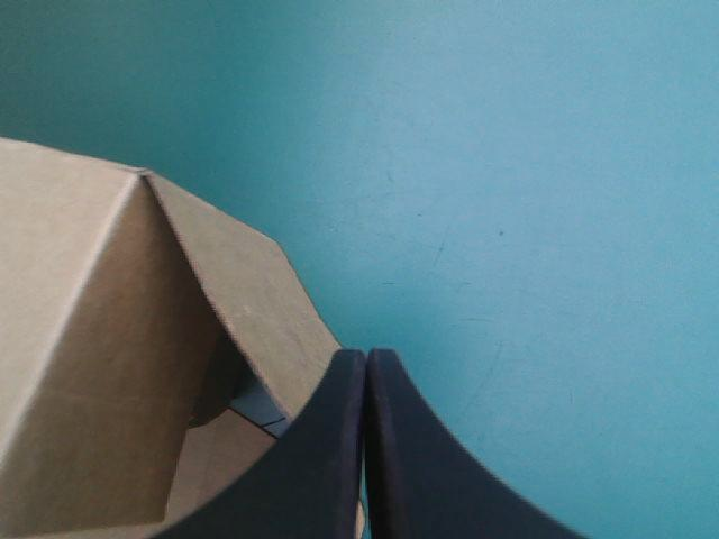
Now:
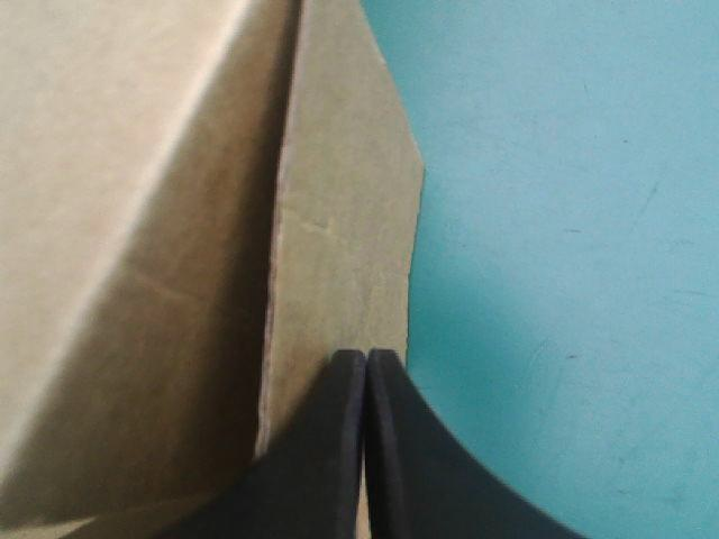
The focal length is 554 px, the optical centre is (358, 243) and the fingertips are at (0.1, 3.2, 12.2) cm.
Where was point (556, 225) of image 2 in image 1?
[376, 280]
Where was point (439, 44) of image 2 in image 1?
[284, 154]
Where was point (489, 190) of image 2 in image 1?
[327, 258]
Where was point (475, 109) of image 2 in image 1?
[312, 198]
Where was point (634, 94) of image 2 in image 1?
[423, 181]
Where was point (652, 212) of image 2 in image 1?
[441, 265]
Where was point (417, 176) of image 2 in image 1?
[279, 254]
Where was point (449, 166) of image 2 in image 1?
[296, 243]
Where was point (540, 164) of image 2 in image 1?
[362, 236]
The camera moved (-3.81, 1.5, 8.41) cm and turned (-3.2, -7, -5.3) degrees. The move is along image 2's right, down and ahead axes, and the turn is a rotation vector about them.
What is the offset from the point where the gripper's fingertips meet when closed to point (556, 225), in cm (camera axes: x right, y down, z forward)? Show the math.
In image 1: (376, 280)
Lens distortion: small
With the camera's turn undone = (376, 280) rotated by (3.2, 7, 5.3) degrees = (442, 254)
Parallax in x = 442 - 556 = -114 px
Pixels from centre = 442 - 358 = 84 px
Depth = (focal length * move right - pixels from centre * move ahead) / parallax = (554 * (-3.81) - 84 * 8.41) / (-114) = (-2110.74 - 706.44) / (-114) = -2817.18 / (-114) = 24.7 cm
Right of the camera = (x - centre x) * depth / focal length = (556 - 358) * 24.7 / 554 = 8.8 cm
Down from the camera = (y - centre y) * depth / focal length = (225 - 243) * 24.7 / 554 = -0.8 cm
From the fingertips = (right, down, depth) - fingertips = (8.8, -0.8, 24.7) - (0.1, 3.2, 12.2) = (8.7, -4.0, 12.5) cm
Between the fingers? no
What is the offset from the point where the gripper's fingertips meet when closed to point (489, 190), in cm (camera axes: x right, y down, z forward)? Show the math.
In image 1: (327, 258)
Lens distortion: small
With the camera's turn undone = (327, 258) rotated by (3.2, 7, 5.3) degrees = (395, 227)
Parallax in x = 395 - 489 = -94 px
Pixels from centre = 395 - 358 = 37 px
Depth = (focal length * move right - pixels from centre * move ahead) / parallax = (554 * (-3.81) - 37 * 8.41) / (-94) = (-2110.74 - 311.17) / (-94) = -2421.91 / (-94) = 25.8 cm
Right of the camera = (x - centre x) * depth / focal length = (489 - 358) * 25.8 / 554 = 6.1 cm
Down from the camera = (y - centre y) * depth / focal length = (190 - 243) * 25.8 / 554 = -2.5 cm
From the fingertips = (right, down, depth) - fingertips = (6.1, -2.5, 25.8) - (0.1, 3.2, 12.2) = (6.0, -5.7, 13.6) cm
Between the fingers? no
